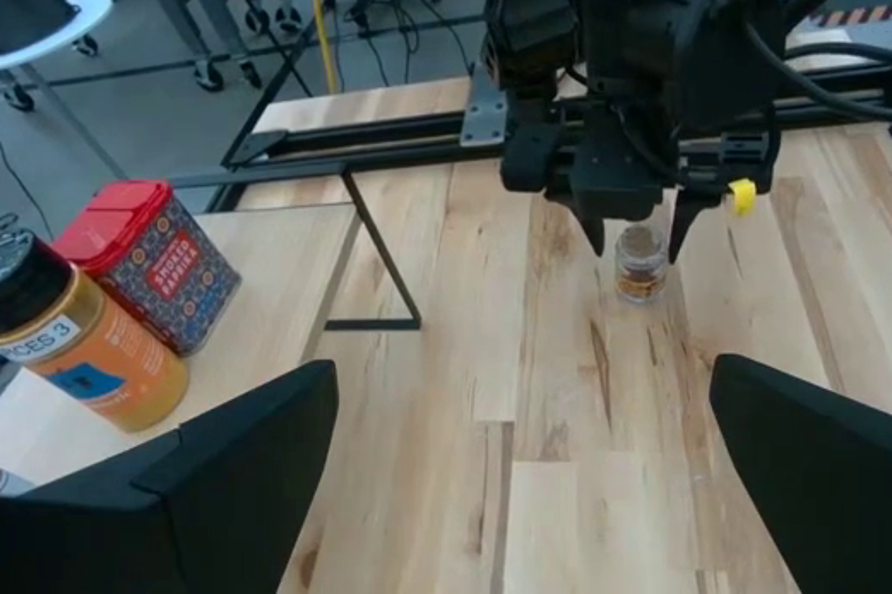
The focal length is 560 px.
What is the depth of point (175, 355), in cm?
30.8
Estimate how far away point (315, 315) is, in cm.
32.7
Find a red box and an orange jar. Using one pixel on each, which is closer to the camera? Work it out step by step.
Red box: pixel (134, 240), depth ≈ 28.0 cm
Orange jar: pixel (16, 293), depth ≈ 22.5 cm
Depths: 22.5 < 28.0
Closer to the camera: orange jar
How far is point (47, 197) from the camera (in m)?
2.272
